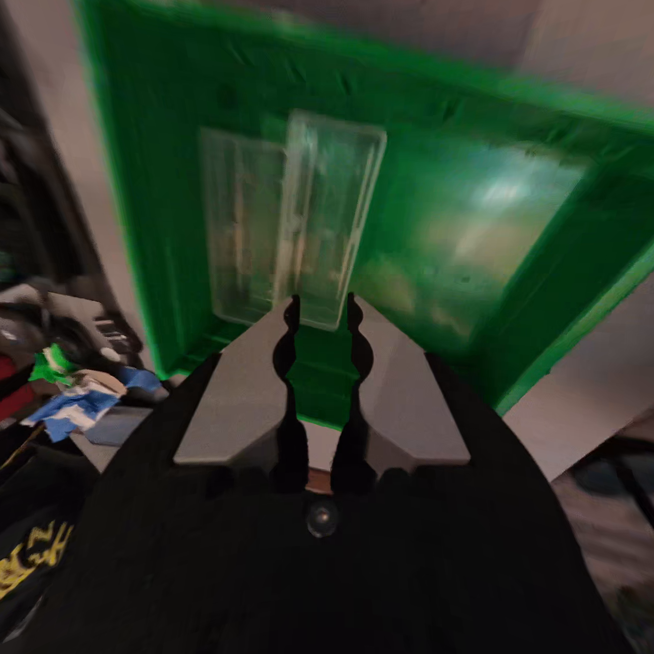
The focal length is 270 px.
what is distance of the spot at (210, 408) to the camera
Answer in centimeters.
About 7.5 cm
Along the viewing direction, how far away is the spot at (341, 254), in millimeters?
About 237 mm
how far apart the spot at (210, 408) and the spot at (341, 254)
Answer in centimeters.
About 18.8 cm
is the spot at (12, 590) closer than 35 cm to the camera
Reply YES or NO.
NO
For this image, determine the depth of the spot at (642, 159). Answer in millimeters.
About 120 mm
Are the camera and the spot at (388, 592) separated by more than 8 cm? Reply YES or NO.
NO
